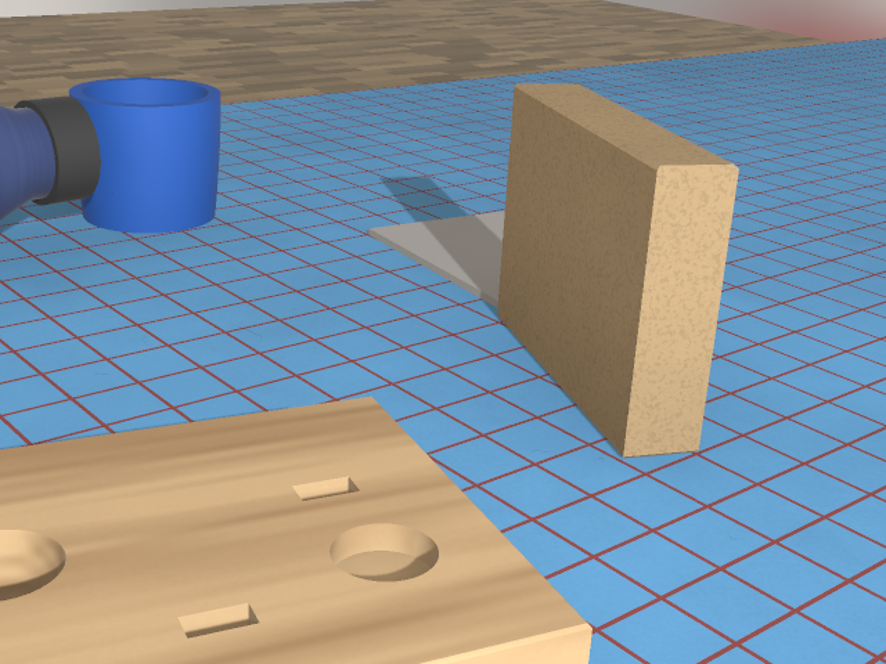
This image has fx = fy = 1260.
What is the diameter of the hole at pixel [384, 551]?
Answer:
0.5 inches.
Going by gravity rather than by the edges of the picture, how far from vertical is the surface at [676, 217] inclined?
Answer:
0°.
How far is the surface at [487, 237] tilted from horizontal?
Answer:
0°.
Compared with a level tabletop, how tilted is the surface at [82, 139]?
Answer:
66°.
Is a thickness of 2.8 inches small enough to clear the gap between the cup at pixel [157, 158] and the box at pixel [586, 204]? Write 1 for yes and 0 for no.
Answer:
1
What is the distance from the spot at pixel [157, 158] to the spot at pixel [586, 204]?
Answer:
6.2 inches.
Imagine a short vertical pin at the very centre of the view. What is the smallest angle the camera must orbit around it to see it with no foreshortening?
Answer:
22°.
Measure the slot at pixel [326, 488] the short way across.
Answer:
0.2 inches.
